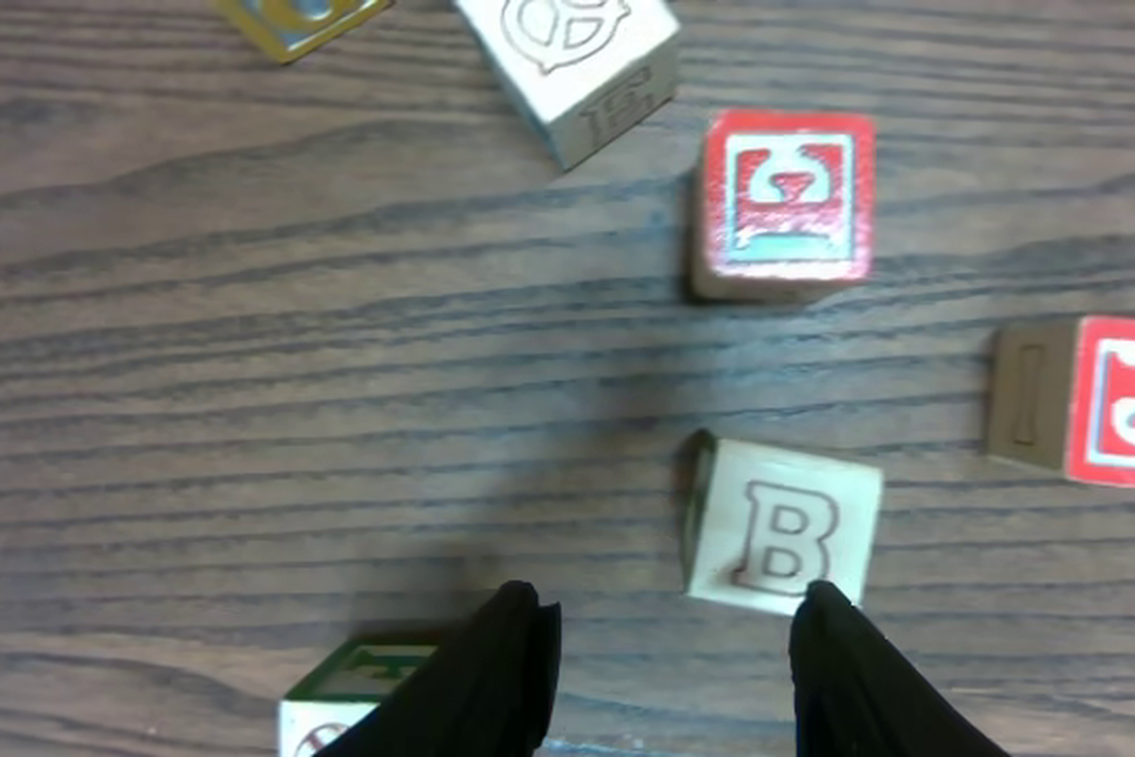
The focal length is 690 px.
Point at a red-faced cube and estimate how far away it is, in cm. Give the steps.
Location: (787, 165)
Edges: (703, 202), (873, 210)
Size in the image = √((873 − 703)² + (210 − 202)²) = 170 px
True size ≈ 3.0 cm
Distance from the camera = focal length × true size / size in the image = 690 × 3.0 / 170 = 12.2 cm
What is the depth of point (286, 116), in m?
0.151
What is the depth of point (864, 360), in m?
0.151
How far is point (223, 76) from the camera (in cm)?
15.2
